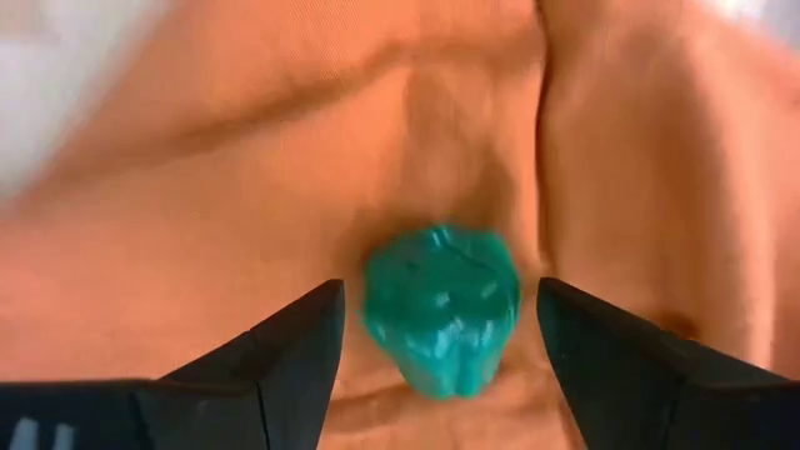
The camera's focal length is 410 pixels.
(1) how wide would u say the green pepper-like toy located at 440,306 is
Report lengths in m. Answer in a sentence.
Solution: The breadth of the green pepper-like toy located at 440,306 is about 0.045 meters.
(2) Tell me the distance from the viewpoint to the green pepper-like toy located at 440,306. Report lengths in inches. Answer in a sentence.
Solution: From the viewpoint of this photo, the green pepper-like toy located at 440,306 is 4.3 inches away.
